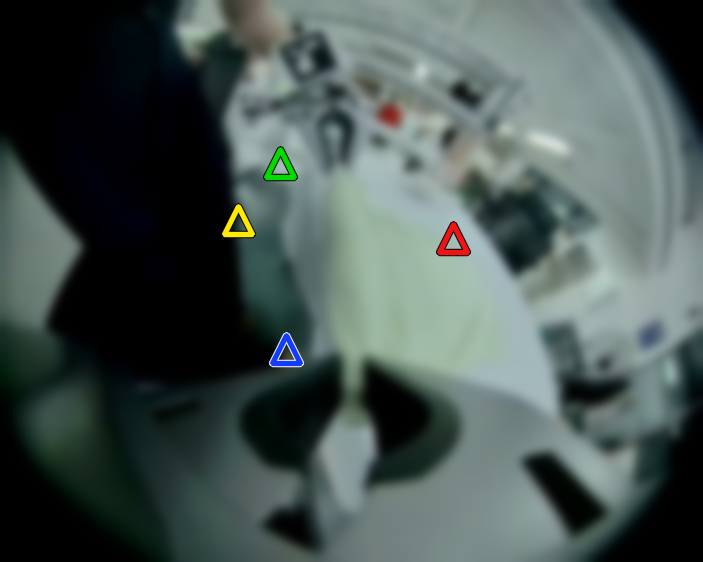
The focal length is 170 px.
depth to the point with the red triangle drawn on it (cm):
37.5
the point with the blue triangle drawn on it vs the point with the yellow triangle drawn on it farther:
point with the yellow triangle drawn on it
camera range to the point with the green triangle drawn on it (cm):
155.0
